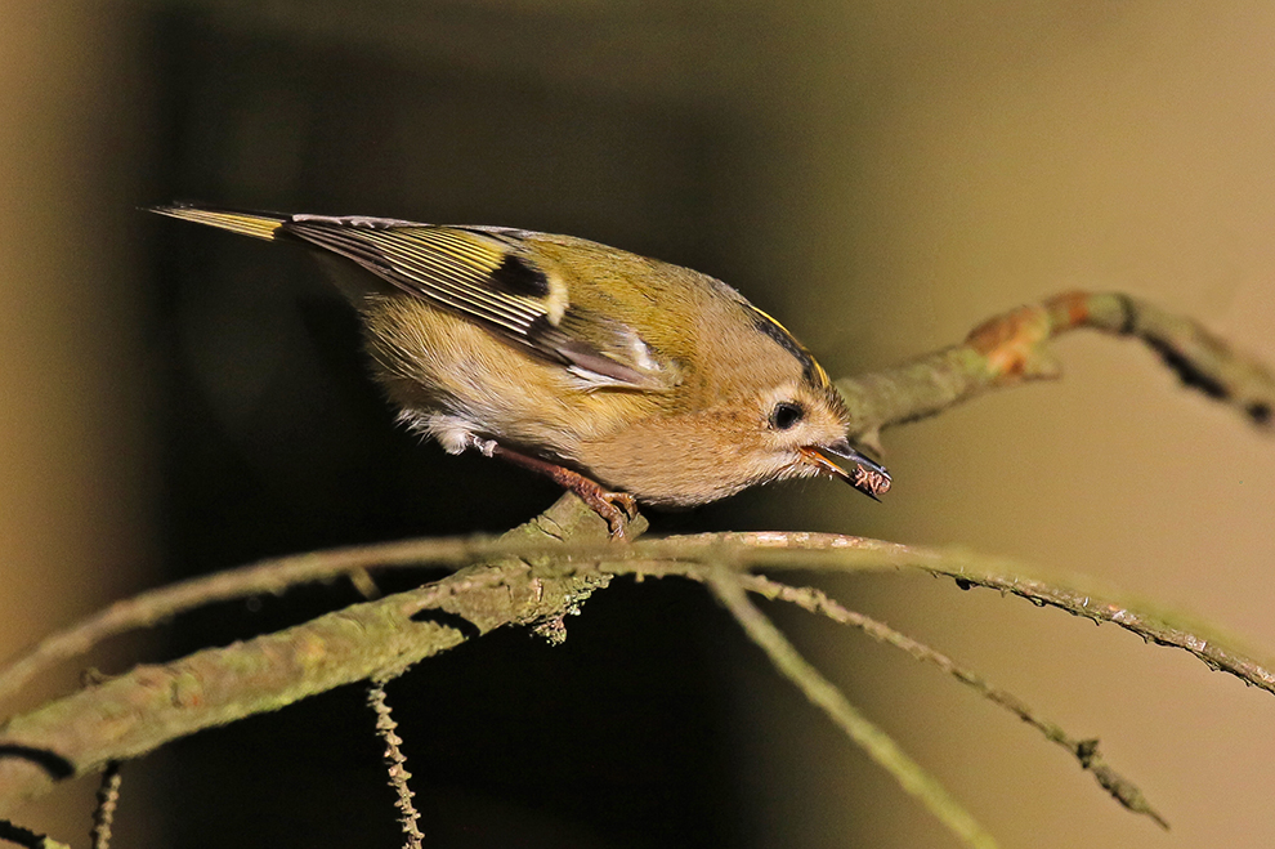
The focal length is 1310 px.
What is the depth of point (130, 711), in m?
0.141
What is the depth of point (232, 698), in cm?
14.7
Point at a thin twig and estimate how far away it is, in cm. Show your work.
Pixel: (969, 679)
Edges: (748, 575), (1166, 822)
Apparent size = sqrt((1166 - 748)^2 + (822 - 575)^2) = 486 px
Real size ≈ 5.5 cm
Depth = focal length * real size / apparent size = 1310 * 5.5 / 486 = 14.8 cm
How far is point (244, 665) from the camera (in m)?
0.149
